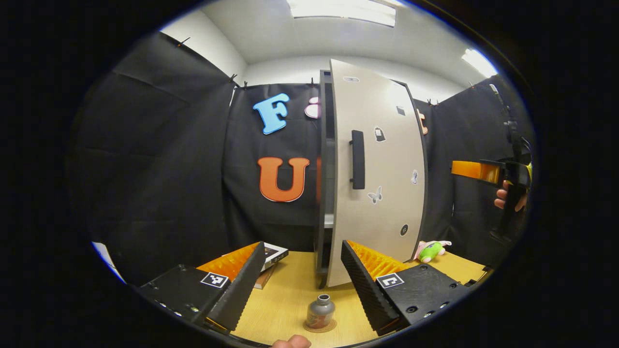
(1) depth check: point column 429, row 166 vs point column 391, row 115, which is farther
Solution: point column 429, row 166
